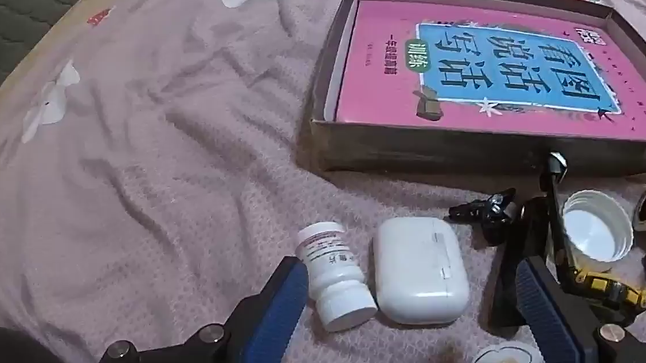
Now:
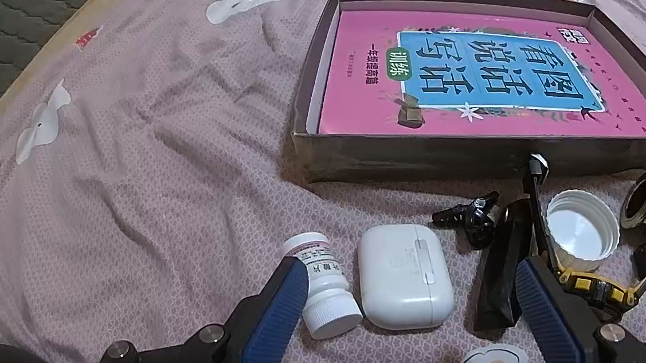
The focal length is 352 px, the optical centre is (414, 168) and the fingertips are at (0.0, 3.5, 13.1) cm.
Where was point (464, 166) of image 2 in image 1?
[482, 161]
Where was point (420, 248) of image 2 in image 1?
[437, 241]
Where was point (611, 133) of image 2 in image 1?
[626, 135]
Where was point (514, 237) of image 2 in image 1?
[530, 234]
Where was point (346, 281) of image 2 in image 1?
[361, 273]
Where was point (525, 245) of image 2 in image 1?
[541, 244]
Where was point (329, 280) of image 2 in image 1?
[344, 271]
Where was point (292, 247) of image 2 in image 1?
[306, 237]
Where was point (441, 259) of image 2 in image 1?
[457, 254]
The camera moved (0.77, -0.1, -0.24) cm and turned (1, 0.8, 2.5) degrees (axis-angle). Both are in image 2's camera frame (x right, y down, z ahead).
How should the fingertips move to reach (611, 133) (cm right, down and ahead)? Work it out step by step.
Match in image 1: (626, 135)
Lens distortion: too large to triangulate
Depth by eye ≈ 24.5 cm
Right of the camera ≈ 15.5 cm
Down from the camera ≈ -2.8 cm
From the fingertips = (right, down, depth) − fingertips = (15.5, -2.8, 24.5) − (0.0, 3.5, 13.1) = (15.5, -6.3, 11.4) cm
Would the fingertips close on that exact spot? no
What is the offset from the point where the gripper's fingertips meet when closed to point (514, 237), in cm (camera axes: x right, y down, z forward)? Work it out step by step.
Match in image 1: (530, 234)
Lens distortion: too large to triangulate
Depth by eye ≈ 17.8 cm
Right of the camera ≈ 5.3 cm
Down from the camera ≈ 3.6 cm
From the fingertips = (right, down, depth) − fingertips = (5.3, 3.6, 17.8) − (0.0, 3.5, 13.1) = (5.3, 0.1, 4.7) cm
Would the fingertips close on that exact spot? no
